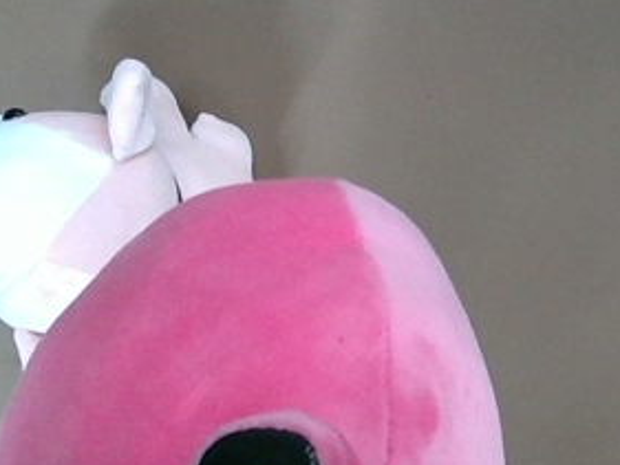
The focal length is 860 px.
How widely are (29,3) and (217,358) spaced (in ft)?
1.316

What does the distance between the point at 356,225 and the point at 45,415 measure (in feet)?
0.233

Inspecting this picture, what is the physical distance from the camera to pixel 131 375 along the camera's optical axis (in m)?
0.162

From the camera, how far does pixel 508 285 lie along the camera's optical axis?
552mm

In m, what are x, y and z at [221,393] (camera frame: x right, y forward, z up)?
(-0.016, 0.155, -0.029)

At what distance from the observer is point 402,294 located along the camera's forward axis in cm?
16.6

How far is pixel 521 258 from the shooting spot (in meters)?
0.546

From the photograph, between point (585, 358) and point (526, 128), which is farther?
point (585, 358)

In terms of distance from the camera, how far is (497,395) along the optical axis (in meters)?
0.580

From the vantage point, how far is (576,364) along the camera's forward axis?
57.0 centimetres

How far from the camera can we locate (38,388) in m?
0.174

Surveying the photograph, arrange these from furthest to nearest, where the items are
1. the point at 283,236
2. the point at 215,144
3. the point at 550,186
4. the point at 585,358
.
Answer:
the point at 585,358
the point at 550,186
the point at 215,144
the point at 283,236

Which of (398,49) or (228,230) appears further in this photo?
(398,49)

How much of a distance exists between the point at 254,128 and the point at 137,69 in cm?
12.9

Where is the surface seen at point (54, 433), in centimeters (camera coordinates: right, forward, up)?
(-4.8, 16.5, -3.8)

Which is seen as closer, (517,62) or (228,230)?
(228,230)

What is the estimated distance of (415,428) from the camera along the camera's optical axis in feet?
0.493

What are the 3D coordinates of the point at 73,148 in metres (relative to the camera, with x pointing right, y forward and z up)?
(-0.101, 0.379, 0.036)

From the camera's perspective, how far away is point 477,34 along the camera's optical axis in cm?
49.8

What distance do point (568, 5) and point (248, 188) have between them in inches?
14.33

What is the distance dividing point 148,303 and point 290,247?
30mm

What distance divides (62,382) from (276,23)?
1.197ft

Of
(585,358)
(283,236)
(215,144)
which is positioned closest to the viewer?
(283,236)
